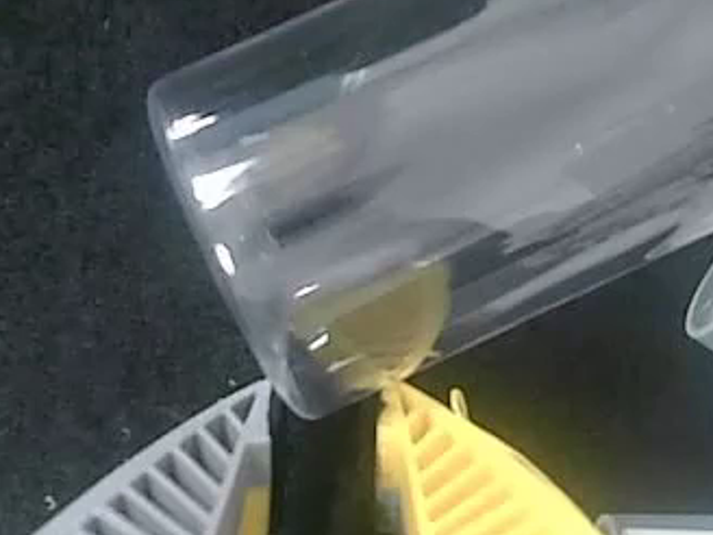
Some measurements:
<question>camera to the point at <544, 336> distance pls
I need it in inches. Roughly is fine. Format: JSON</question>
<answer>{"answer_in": 5}</answer>
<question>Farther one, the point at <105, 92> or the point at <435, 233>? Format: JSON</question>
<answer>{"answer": "point at <105, 92>"}</answer>
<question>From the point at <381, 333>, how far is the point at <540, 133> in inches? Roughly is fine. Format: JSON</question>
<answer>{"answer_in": 1}</answer>
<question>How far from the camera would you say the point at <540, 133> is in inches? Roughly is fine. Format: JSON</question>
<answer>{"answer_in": 4}</answer>
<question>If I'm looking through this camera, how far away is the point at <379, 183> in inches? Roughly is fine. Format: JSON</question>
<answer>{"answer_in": 4}</answer>
